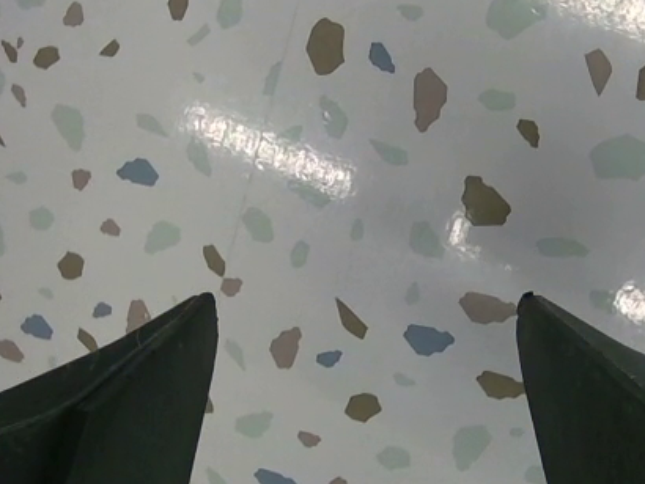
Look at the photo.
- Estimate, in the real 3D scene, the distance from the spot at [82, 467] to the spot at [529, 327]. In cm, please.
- Just about 9.5 cm.
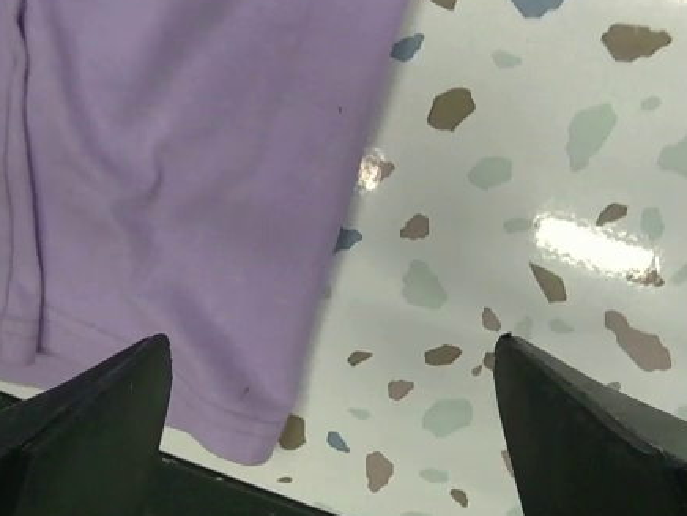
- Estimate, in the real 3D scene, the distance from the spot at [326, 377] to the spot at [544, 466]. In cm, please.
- Just about 14.2 cm.
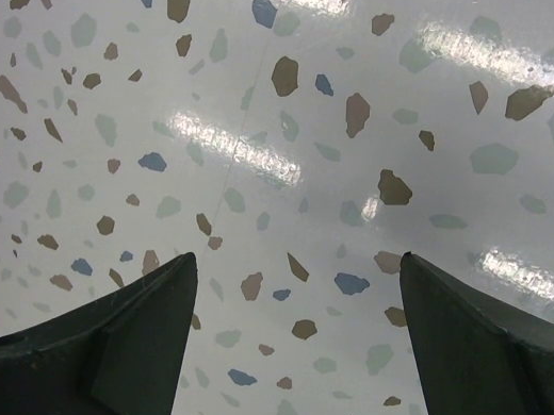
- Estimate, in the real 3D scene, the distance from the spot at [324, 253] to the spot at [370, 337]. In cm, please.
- Just about 5.3 cm.
